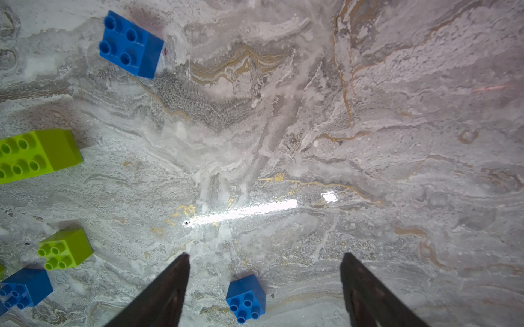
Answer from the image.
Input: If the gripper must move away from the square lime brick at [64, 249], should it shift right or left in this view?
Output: Right.
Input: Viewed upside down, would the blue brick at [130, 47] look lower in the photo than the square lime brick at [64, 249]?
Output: Yes.
